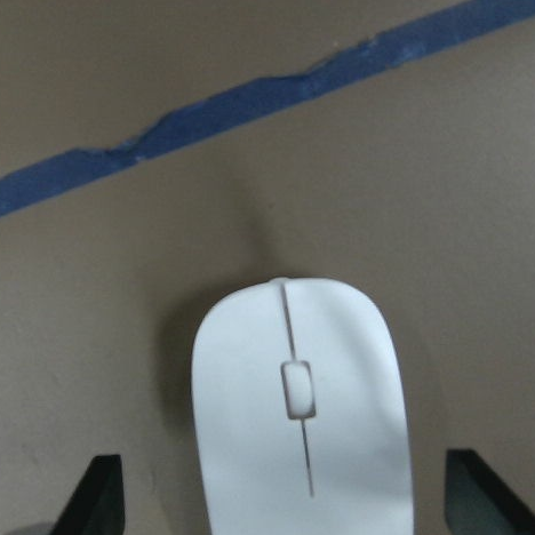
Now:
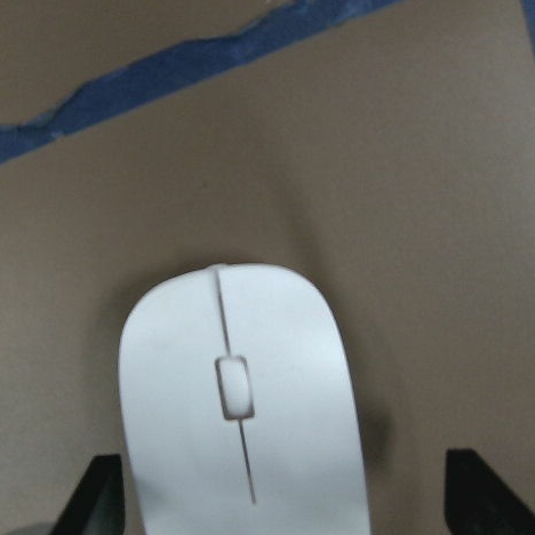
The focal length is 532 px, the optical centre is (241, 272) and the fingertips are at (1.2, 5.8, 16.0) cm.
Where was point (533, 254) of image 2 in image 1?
out of view
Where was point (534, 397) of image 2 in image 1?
out of view
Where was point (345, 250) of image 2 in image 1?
[395, 267]
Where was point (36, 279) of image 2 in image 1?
[113, 288]
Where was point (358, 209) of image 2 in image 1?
[407, 230]
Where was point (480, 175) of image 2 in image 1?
[516, 202]
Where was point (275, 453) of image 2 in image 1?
[333, 450]
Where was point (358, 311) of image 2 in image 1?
[404, 322]
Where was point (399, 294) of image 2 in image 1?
[441, 307]
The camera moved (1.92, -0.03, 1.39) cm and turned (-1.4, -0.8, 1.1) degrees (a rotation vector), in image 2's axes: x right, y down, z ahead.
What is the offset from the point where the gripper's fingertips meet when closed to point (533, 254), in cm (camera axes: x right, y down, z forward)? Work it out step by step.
Match in image 1: out of view, so can't triangulate
Depth ≈ 14.6 cm
Right of the camera = (x − centre x) × depth ÷ focal length = (533 − 241) × 14.6 ÷ 532 = 8.0 cm
Down from the camera = (y − centre y) × depth ÷ focal length = (254 − 272) × 14.6 ÷ 532 = -0.5 cm
Offset = (right, down, depth) − fingertips = (8.0, -0.5, 14.6) − (1.2, 5.8, 16.0) = (6.8, -6.3, -1.4) cm
Between the fingers? no
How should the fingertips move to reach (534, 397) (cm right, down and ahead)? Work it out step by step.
Match in image 1: out of view, so can't triangulate
Depth ≈ 15.6 cm
Right of the camera = (x − centre x) × depth ÷ focal length = (534 − 241) × 15.6 ÷ 532 = 8.6 cm
Down from the camera = (y − centre y) × depth ÷ focal length = (397 − 272) × 15.6 ÷ 532 = 3.7 cm
Offset = (right, down, depth) − fingertips = (8.6, 3.7, 15.6) − (1.2, 5.8, 16.0) = (7.4, -2.1, -0.4) cm
Between the fingers? no
